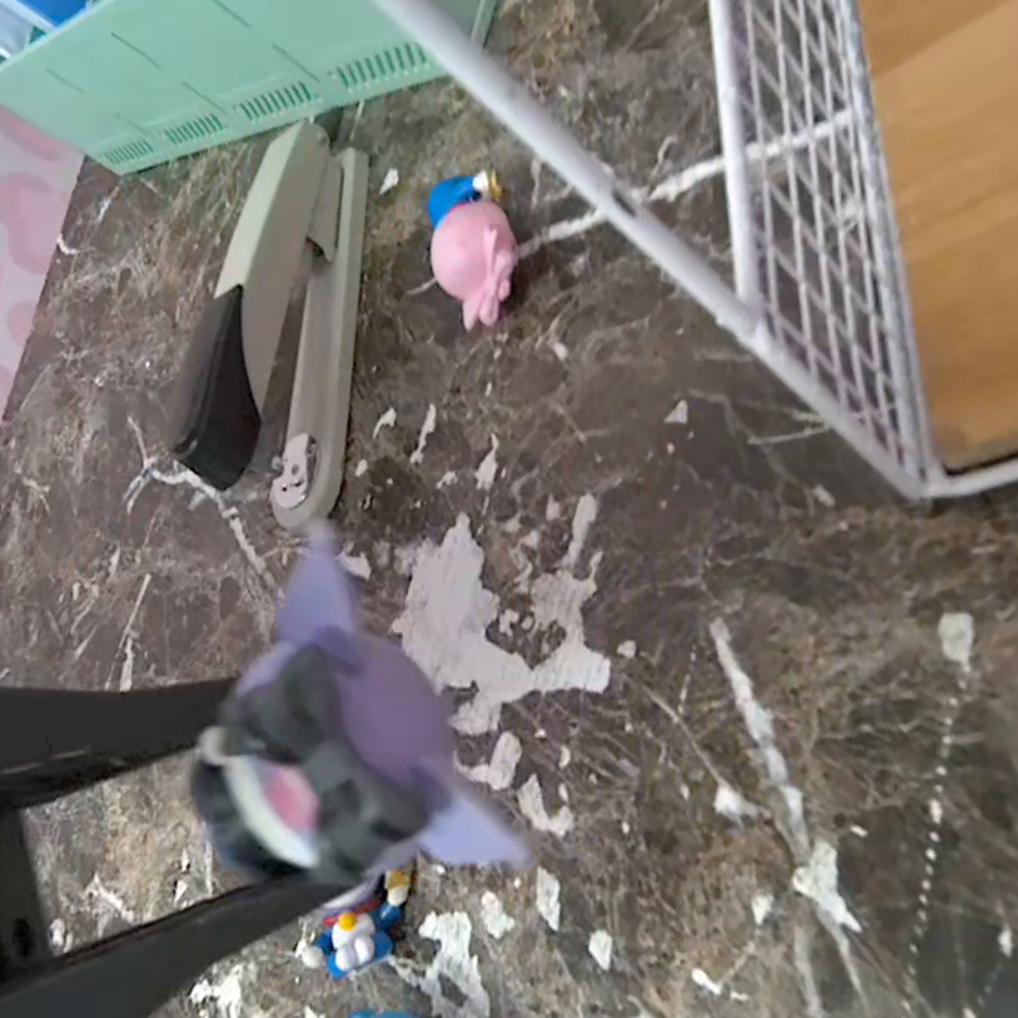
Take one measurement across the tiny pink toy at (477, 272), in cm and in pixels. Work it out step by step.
Physical size ≈ 5.0 cm
Opposite edges: (454, 178), (491, 325)
Size in pixels = sqrt((491 - 454)^2 + (325 - 178)^2) = 152 px
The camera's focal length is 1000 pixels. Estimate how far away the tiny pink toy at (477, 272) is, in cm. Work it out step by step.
Distance from the camera = focal length * physical size / size in pixels = 1000 * 5.0 / 152 = 32.9 cm
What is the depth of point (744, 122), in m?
0.175
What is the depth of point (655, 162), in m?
0.302
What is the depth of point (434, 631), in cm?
32.4
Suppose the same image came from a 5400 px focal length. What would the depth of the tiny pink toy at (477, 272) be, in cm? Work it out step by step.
Distance from the camera = focal length * physical size / size in pixels = 5400 * 5.0 / 152 = 177.6 cm
